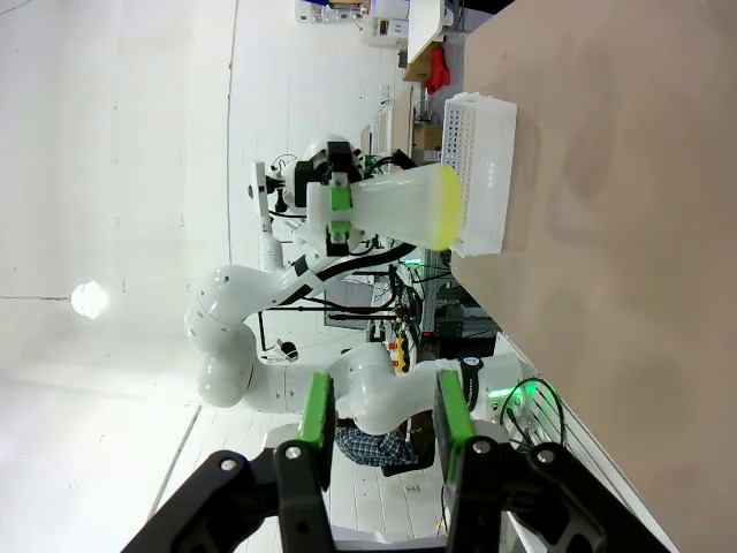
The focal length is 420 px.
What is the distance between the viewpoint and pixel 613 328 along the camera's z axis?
40.7 centimetres

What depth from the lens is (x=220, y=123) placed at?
4.244m

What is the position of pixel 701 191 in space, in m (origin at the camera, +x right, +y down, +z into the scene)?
(0.285, -0.079, 0.271)

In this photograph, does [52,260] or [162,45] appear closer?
[162,45]

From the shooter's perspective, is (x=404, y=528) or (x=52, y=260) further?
(x=52, y=260)

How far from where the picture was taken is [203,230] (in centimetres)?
458.8

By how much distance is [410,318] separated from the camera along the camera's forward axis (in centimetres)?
220.4

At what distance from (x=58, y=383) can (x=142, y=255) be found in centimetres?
187.9

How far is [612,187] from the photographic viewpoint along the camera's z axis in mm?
405

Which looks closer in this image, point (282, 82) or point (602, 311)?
point (602, 311)

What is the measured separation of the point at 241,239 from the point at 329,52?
2.401m

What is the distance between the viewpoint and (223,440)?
11.231ft

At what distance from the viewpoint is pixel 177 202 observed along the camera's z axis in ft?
14.501

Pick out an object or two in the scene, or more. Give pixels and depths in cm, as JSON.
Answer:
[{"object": "flask", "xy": [402, 205], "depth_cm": 47.9}]

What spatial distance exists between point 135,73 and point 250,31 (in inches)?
56.15

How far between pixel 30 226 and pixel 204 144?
2665 millimetres

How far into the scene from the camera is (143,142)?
412.1 cm

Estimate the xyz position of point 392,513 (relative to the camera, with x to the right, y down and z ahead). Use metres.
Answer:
(0.161, 1.734, 2.819)
